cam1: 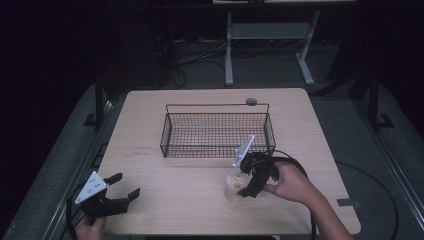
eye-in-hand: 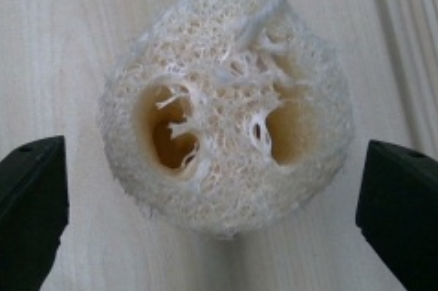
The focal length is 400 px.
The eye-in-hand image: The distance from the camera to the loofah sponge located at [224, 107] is 98 mm.
